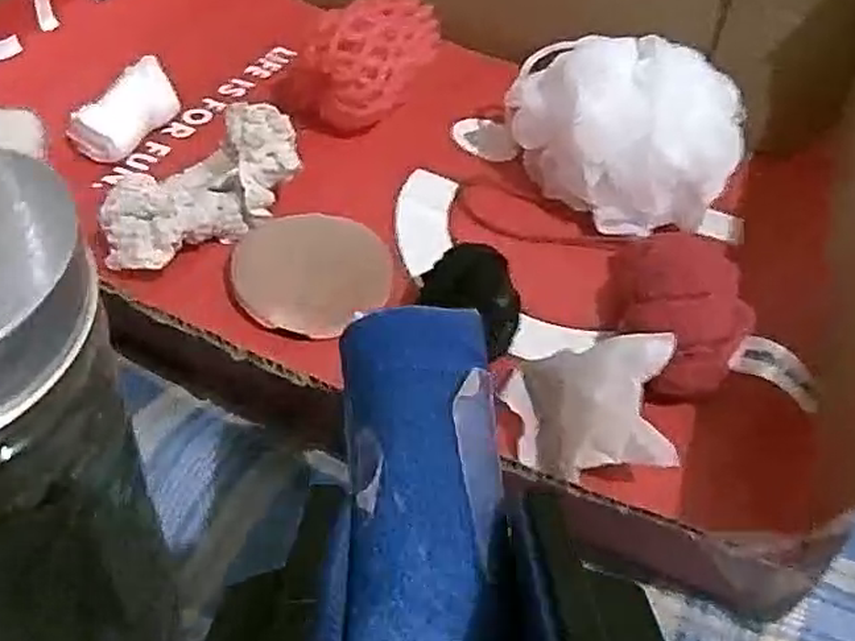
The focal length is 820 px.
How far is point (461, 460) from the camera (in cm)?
12.3
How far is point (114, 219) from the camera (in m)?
0.261
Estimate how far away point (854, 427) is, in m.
0.188
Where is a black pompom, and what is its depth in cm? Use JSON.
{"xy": [474, 276], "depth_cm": 25.0}
